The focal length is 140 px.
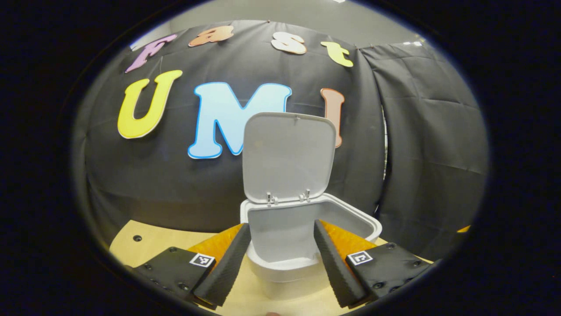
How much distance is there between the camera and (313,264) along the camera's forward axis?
0.116 metres

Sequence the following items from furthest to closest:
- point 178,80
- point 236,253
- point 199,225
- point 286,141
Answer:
point 199,225
point 178,80
point 286,141
point 236,253

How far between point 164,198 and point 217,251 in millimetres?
558

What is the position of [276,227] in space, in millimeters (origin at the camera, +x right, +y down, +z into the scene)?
(-6, 186, 319)

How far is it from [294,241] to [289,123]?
354 millimetres

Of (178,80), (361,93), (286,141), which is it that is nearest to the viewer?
(286,141)

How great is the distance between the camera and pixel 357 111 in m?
0.633

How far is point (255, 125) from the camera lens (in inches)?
10.31

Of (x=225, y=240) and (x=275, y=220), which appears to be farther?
(x=275, y=220)

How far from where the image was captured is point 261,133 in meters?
0.270

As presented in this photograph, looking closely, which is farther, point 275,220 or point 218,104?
point 218,104

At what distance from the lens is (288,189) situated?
31.7 cm

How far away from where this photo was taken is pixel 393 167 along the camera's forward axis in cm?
62.1

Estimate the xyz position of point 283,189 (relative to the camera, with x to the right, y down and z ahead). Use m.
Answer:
(0.012, 0.070, 0.314)

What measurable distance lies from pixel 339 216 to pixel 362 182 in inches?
21.95

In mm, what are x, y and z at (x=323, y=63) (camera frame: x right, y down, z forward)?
(238, -597, 544)

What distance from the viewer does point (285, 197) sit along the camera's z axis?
0.319m

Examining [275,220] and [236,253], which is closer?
[236,253]

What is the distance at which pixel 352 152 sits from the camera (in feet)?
2.126

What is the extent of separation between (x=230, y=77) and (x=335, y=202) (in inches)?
23.78

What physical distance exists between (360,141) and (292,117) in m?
0.566

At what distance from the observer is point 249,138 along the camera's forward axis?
0.266 metres

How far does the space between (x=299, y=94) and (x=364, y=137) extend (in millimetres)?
443
